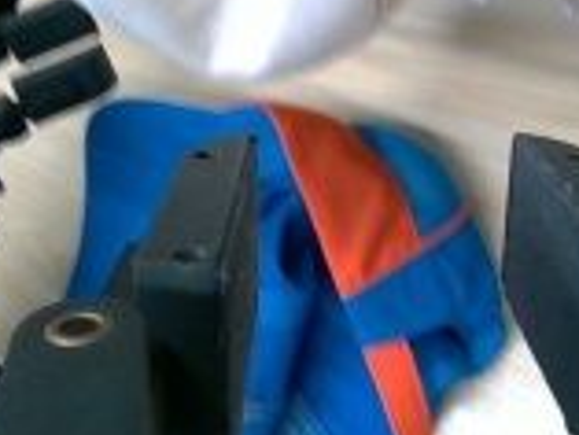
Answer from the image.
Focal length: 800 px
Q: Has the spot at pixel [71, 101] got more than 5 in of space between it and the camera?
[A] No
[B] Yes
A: B
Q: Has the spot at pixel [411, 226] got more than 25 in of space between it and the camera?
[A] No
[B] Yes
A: A
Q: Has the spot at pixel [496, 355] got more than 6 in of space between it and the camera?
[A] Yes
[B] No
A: A
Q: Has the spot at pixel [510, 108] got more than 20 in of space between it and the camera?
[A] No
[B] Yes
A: A
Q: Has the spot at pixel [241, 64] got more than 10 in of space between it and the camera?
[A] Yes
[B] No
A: B
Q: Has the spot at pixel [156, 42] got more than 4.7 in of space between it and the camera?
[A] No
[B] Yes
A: B
